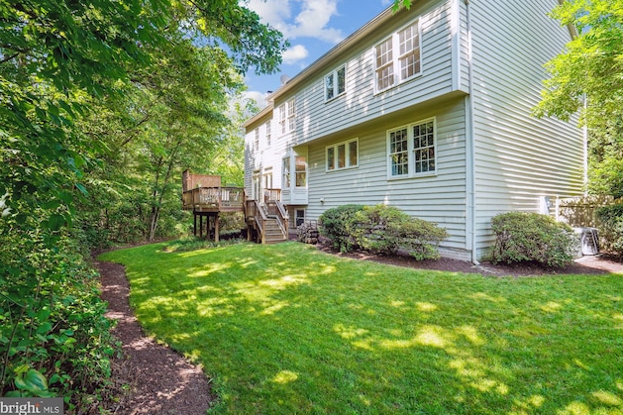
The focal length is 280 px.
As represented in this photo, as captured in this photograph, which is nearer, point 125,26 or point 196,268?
point 125,26

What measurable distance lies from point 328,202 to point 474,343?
8.50 metres

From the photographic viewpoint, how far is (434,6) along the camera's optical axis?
7.11m

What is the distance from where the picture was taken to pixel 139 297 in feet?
18.0

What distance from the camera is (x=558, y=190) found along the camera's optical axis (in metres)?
9.56

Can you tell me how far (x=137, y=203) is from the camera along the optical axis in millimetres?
16991

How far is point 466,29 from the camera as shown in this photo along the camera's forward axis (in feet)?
22.3

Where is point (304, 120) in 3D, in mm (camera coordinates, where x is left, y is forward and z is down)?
(294, 11961, -3729)

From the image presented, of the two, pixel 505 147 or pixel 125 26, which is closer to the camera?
pixel 125 26

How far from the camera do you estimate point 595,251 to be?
7.79m

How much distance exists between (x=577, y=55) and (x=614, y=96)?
7.36 feet

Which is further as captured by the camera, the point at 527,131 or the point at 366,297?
the point at 527,131

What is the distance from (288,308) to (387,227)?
3649 millimetres

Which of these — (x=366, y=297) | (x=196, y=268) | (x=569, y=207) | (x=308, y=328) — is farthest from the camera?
(x=569, y=207)

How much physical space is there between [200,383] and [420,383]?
216cm

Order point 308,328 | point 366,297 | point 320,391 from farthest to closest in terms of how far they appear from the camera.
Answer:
point 366,297
point 308,328
point 320,391

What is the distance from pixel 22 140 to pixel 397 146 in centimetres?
843

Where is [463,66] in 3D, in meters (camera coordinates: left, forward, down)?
(-3.63, 6.68, -3.36)

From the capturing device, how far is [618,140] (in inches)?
528

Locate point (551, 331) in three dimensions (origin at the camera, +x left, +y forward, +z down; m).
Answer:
(-3.03, 3.51, 1.56)

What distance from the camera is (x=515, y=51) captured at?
26.8 ft

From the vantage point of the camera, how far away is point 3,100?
1.71m

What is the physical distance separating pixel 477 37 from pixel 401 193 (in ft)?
14.3
